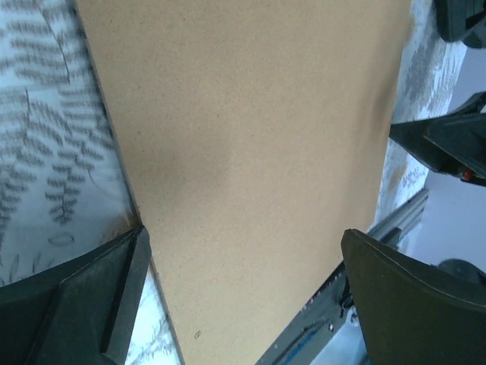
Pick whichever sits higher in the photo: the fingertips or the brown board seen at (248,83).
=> The brown board seen at (248,83).
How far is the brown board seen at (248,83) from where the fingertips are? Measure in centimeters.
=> 7.8 centimeters.
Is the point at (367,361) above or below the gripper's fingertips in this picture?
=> Below.
